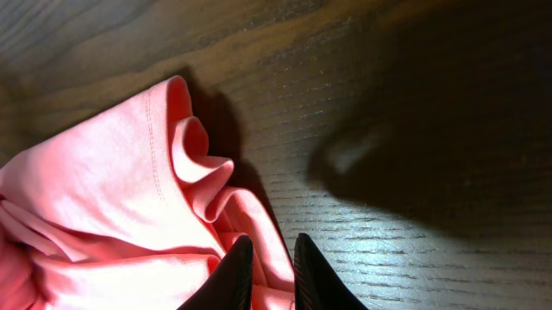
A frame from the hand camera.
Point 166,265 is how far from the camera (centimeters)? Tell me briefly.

From the lens, point 166,265 is about 15.0 cm away.

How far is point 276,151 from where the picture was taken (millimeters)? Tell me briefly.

Looking through the camera, point 276,151 is about 122 mm away.

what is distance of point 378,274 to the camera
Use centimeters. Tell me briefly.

From the lens, point 378,274 is about 11.2 cm away.

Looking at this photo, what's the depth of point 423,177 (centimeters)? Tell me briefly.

From the viewpoint of this photo, point 423,177 is 9.5 cm away.

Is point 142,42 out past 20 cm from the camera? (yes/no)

no

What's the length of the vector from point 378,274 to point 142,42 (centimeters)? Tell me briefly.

Measured point to point, point 378,274 and point 142,42 are 15.8 cm apart.

